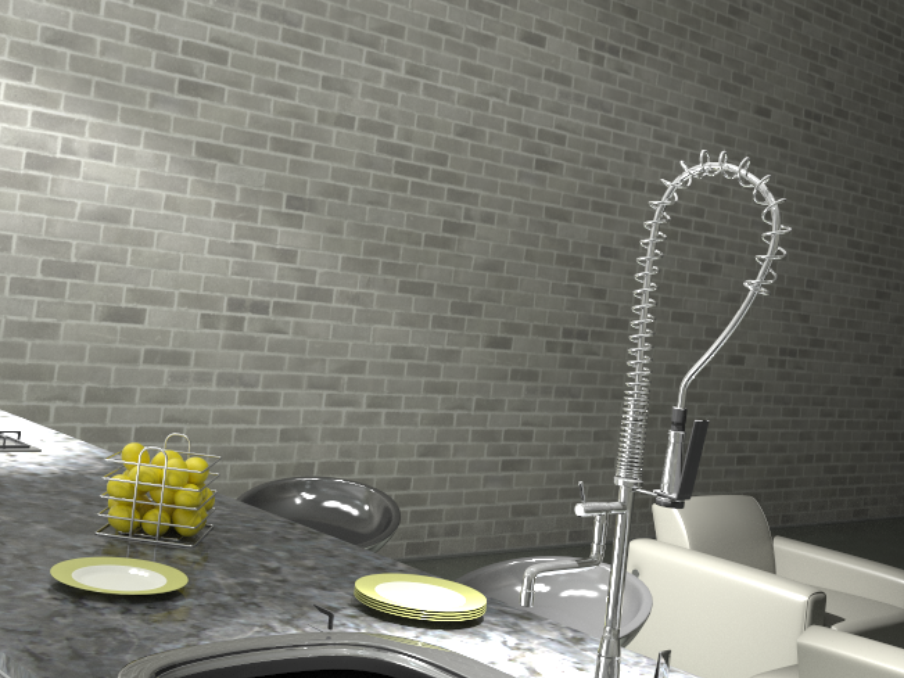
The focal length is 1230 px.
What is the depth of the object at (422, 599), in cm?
201.6
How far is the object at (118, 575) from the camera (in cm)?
195.8
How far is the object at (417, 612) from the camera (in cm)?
201.5
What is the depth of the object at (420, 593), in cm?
201.6
